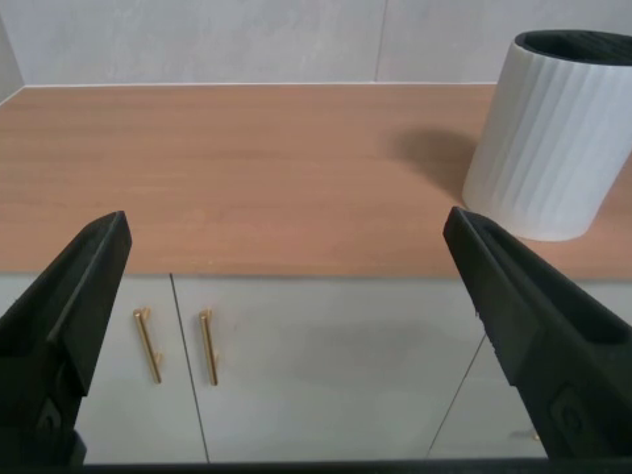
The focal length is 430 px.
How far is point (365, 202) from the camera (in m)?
0.572
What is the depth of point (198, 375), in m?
0.629
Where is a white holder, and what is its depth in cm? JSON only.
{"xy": [562, 132], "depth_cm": 42.1}
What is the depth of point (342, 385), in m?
0.646
